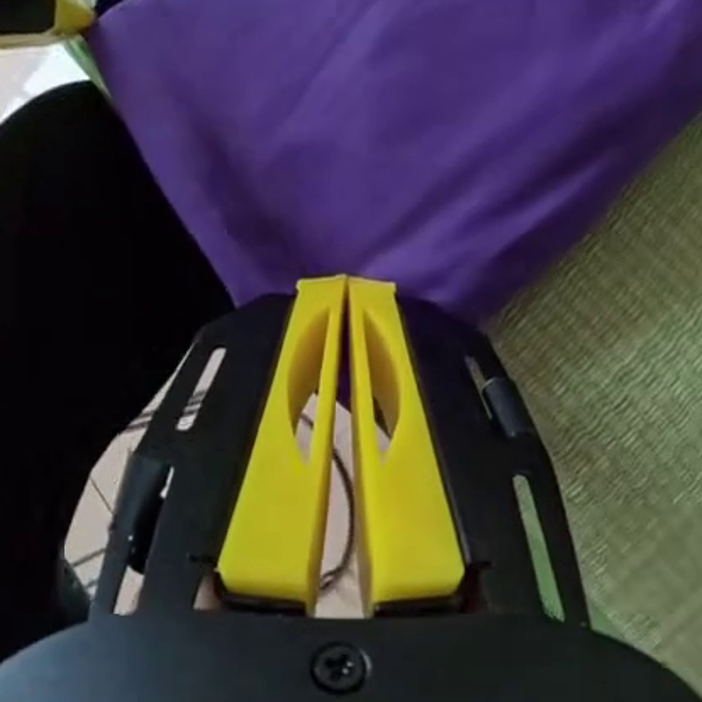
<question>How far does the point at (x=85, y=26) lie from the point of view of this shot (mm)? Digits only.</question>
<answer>191</answer>
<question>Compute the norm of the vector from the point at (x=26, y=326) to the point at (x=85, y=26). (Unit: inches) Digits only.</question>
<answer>6.4</answer>
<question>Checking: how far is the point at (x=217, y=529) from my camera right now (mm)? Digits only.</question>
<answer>67</answer>
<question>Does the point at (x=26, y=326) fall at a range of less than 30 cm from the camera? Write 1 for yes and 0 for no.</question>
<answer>1</answer>
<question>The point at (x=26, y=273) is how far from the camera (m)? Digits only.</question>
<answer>0.203</answer>
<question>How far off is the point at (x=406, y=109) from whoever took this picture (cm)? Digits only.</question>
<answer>15.9</answer>
